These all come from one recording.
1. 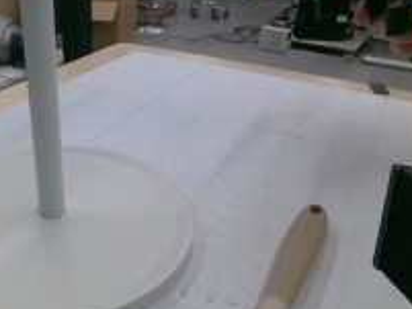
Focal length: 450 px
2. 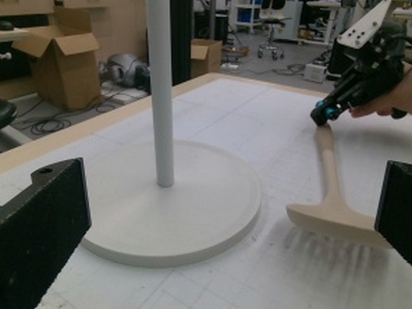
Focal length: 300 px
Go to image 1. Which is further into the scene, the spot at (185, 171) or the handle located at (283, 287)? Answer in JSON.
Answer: {"value": "spot at (185, 171)"}
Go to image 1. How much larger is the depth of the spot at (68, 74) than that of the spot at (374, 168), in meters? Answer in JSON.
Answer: {"value_m": 0.167}
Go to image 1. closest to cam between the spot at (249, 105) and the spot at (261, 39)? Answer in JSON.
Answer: {"value": "spot at (249, 105)"}
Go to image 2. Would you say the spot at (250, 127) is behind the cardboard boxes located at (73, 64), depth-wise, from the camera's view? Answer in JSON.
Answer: {"value": false}
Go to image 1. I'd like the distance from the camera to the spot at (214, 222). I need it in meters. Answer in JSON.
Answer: {"value_m": 0.348}
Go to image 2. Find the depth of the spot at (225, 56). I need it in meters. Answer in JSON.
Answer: {"value_m": 3.682}
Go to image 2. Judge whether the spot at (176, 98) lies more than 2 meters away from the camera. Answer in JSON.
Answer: {"value": false}
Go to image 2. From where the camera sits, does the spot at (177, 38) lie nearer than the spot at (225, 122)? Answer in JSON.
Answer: {"value": false}
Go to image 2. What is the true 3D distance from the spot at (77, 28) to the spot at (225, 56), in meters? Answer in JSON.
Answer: {"value_m": 1.932}
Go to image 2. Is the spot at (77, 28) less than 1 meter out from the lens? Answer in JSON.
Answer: {"value": false}
